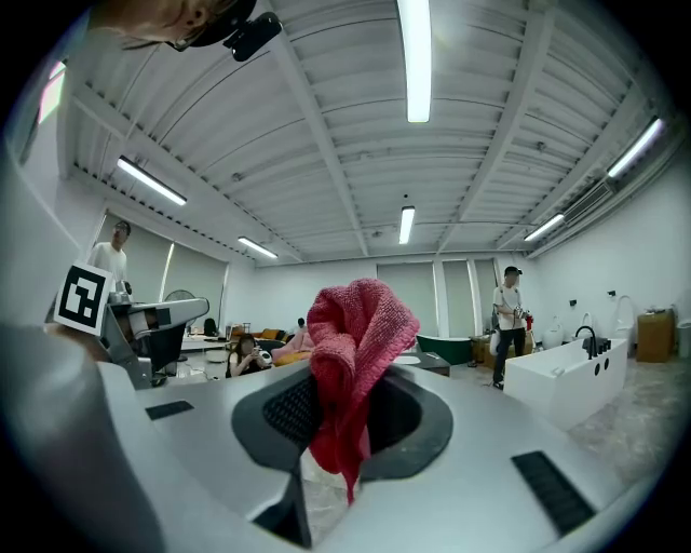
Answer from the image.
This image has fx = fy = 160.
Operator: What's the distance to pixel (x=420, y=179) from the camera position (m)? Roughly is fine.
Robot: It's roughly 1.9 m from the lens.
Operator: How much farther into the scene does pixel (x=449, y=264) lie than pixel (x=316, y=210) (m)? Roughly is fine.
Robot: Pixel (x=449, y=264) is 1.3 m farther back.
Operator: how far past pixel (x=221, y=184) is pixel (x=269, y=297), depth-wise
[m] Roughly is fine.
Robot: Roughly 2.9 m.
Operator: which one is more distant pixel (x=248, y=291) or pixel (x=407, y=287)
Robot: That would be pixel (x=248, y=291).
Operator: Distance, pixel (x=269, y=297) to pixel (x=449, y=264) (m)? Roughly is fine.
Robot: I get 5.3 m.
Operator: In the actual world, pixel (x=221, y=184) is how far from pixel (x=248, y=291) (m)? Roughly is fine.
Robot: It comes to 3.7 m.
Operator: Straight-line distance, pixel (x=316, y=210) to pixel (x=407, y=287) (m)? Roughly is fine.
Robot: 2.9 m or so.
